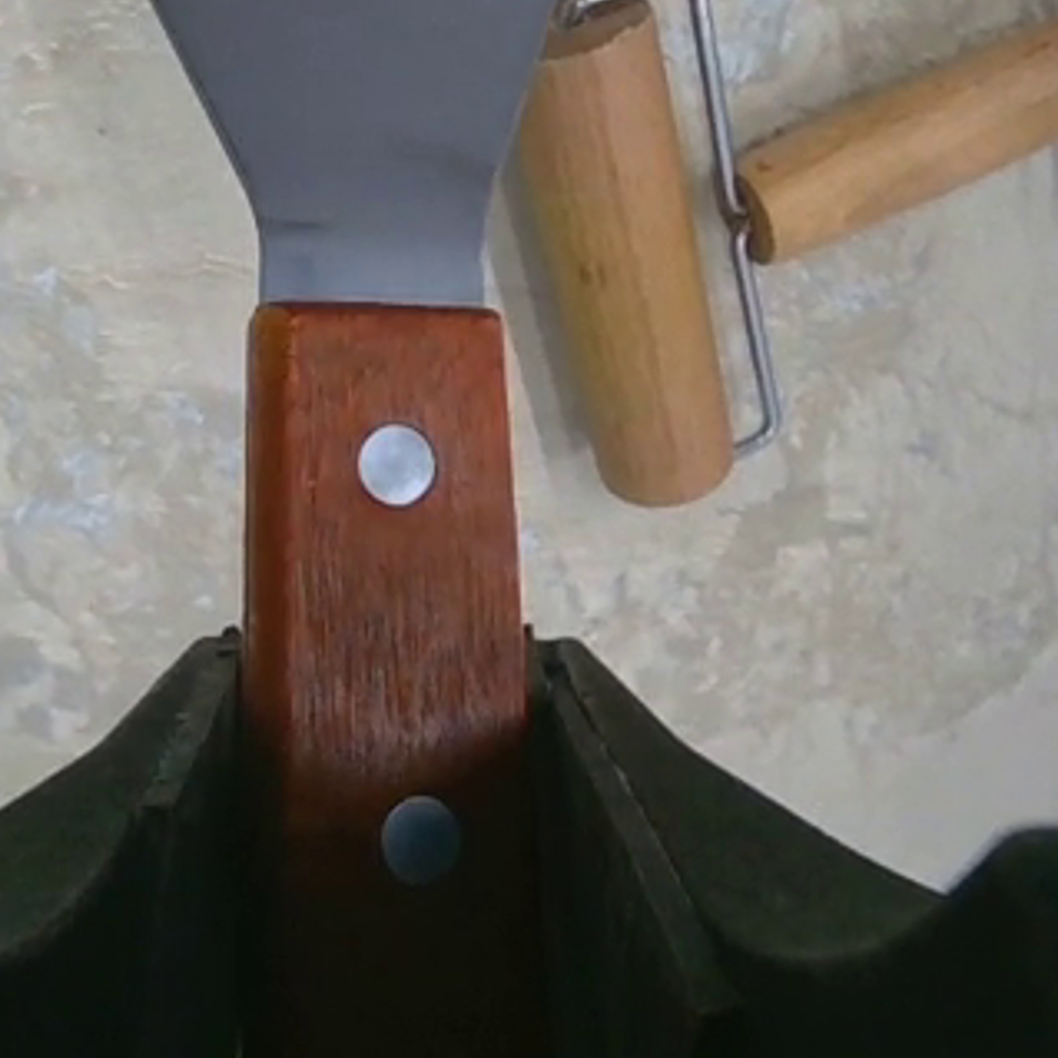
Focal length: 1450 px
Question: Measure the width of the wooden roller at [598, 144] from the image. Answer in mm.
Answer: 28 millimetres.

